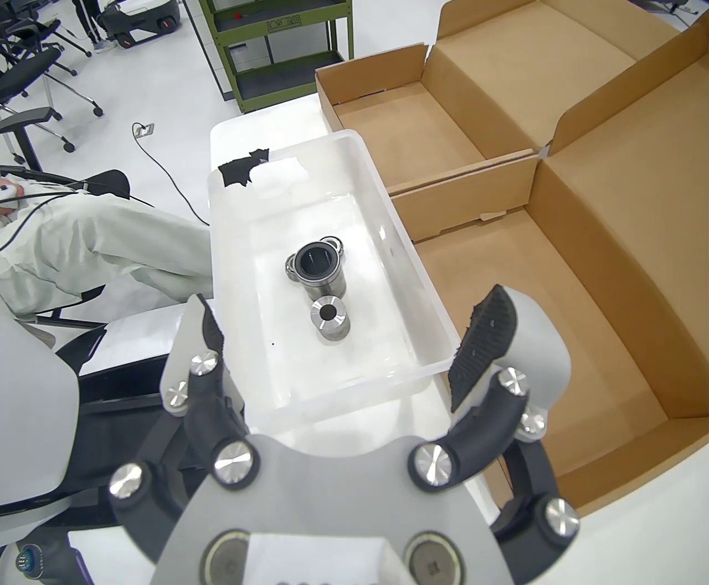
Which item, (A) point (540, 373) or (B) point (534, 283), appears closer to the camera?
(A) point (540, 373)

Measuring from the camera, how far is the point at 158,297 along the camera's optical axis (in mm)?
1062

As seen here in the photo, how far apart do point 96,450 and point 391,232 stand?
0.70 m

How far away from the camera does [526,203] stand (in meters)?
0.34

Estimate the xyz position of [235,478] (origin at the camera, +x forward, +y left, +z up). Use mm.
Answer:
(54, 23, -41)

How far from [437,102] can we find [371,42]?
1.90m

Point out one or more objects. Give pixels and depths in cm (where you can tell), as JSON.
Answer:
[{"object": "dark sleeve", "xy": [319, 271]}, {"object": "smaller silver bushing", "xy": [330, 322], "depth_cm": 27.1}]

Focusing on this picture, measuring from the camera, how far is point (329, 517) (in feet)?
0.17

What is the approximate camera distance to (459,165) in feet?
1.30

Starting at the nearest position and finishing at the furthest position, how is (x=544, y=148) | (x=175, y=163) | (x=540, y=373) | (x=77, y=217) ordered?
1. (x=540, y=373)
2. (x=544, y=148)
3. (x=77, y=217)
4. (x=175, y=163)

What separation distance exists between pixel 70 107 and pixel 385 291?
10.033 feet

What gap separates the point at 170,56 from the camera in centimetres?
207.3

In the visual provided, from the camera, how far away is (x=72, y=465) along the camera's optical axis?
1.461ft

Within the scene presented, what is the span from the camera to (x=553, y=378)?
2.94 inches

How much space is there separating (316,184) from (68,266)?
1.765 feet

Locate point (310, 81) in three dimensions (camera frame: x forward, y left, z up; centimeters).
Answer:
(138.5, 19.5, 109.2)

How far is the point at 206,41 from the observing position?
131.3 centimetres

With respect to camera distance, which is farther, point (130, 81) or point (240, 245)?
point (130, 81)
